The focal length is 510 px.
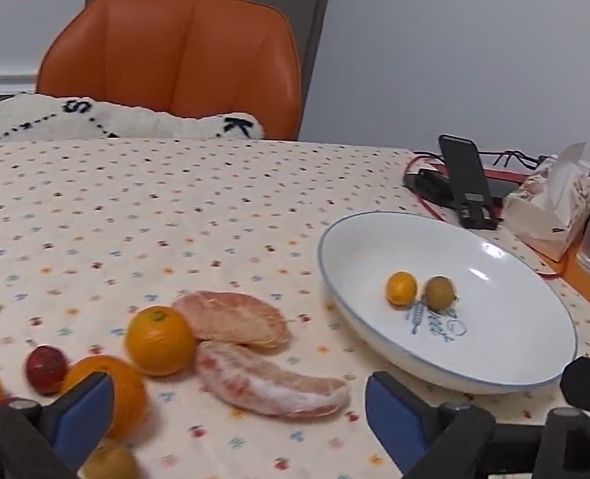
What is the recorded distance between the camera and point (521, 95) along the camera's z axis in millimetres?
1089

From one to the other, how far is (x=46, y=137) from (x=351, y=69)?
1228 mm

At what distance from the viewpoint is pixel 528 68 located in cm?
106.1

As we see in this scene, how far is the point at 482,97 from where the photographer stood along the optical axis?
3.939ft

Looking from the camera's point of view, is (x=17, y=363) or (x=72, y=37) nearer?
(x=17, y=363)

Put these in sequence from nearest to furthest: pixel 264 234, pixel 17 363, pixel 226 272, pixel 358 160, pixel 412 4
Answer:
pixel 17 363
pixel 226 272
pixel 264 234
pixel 358 160
pixel 412 4

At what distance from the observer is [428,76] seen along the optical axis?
1378 mm

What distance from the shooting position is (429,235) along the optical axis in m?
0.432

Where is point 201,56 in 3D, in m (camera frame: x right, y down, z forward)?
(-0.164, -0.334, 0.864)

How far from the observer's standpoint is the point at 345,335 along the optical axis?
0.338 meters

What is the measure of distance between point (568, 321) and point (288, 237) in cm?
24.6

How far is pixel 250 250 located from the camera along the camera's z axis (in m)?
0.403

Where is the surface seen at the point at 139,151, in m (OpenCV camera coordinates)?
(-0.172, -0.099, 0.538)

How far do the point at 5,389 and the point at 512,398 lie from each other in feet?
1.051

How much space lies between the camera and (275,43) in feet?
2.723

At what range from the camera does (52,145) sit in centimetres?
50.8

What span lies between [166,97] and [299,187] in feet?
1.558

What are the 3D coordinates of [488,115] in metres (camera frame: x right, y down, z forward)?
(0.494, -0.316, 1.193)

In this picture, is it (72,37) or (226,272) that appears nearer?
(226,272)

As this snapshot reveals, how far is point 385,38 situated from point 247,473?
1.546 metres

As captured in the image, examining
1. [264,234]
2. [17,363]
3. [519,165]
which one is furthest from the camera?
[519,165]

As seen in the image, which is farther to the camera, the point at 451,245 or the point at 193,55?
the point at 193,55

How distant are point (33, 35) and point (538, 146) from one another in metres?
1.553
